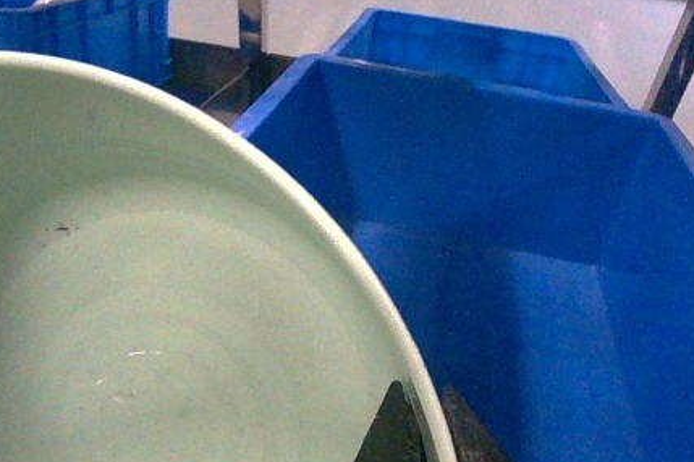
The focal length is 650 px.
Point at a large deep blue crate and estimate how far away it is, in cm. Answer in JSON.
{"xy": [521, 58], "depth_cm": 100.2}
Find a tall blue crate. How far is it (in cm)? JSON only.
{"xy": [76, 29], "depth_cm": 79.4}
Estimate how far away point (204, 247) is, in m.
0.110
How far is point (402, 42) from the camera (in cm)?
100.0
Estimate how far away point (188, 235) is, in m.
0.110
